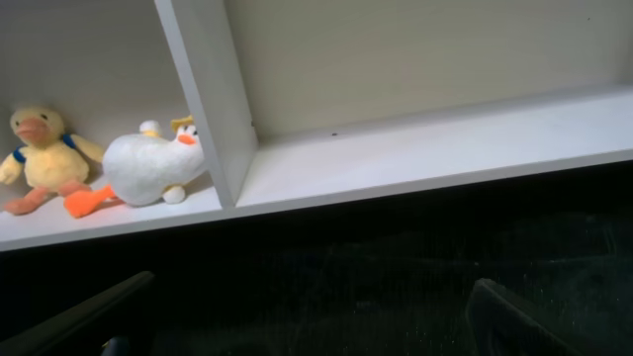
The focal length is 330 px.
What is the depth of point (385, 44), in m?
0.429
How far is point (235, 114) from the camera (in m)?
0.373
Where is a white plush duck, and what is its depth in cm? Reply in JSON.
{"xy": [152, 164], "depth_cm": 32.4}
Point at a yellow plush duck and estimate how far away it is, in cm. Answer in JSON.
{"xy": [49, 158], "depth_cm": 38.8}
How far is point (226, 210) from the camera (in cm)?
31.7
